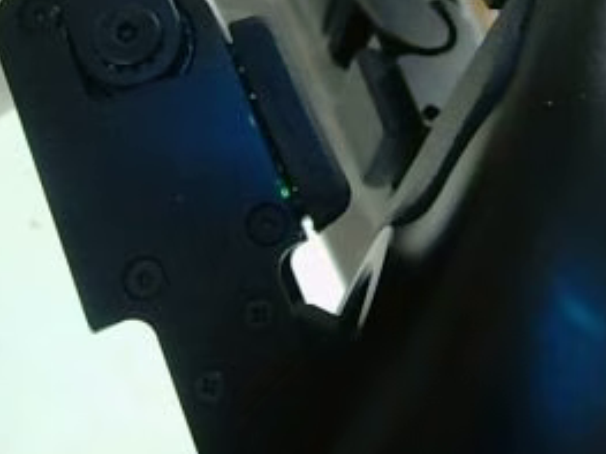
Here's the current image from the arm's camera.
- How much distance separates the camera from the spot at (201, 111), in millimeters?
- In camera coordinates, the spot at (201, 111) has a depth of 74 millimeters.
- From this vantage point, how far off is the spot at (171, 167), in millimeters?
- In camera coordinates, the spot at (171, 167) has a depth of 74 millimeters.
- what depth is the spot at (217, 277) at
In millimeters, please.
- The depth of the spot at (217, 277) is 73 millimeters.
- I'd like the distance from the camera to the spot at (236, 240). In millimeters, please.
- The spot at (236, 240) has a depth from the camera of 73 millimeters.
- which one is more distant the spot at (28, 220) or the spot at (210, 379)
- Of the pair the spot at (28, 220) and the spot at (210, 379), the one farther out is the spot at (28, 220).
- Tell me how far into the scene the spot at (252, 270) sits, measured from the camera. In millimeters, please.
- From the viewpoint of this photo, the spot at (252, 270) is 72 millimeters away.
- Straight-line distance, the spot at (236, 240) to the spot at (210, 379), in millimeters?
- The segment joining the spot at (236, 240) and the spot at (210, 379) has a length of 13 millimeters.
